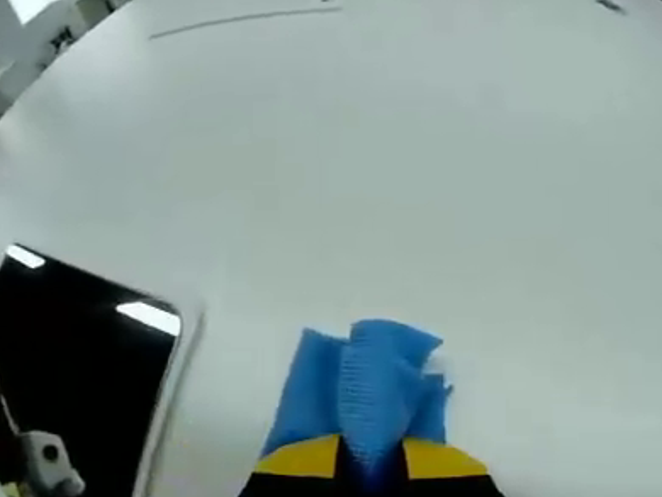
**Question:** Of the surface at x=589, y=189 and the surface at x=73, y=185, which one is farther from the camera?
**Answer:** The surface at x=73, y=185

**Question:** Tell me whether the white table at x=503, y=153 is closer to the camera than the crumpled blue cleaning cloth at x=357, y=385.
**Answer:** No

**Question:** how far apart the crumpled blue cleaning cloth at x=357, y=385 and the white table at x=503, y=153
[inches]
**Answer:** 6.2 in

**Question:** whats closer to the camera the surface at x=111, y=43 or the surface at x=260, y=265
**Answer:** The surface at x=260, y=265

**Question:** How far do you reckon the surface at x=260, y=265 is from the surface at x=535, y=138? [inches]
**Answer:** 7.1 in

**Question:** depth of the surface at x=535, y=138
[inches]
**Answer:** 7.5 in

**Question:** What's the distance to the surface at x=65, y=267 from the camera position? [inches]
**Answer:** 7.4 in

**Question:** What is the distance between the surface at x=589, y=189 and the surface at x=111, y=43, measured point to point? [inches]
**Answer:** 28.0 in

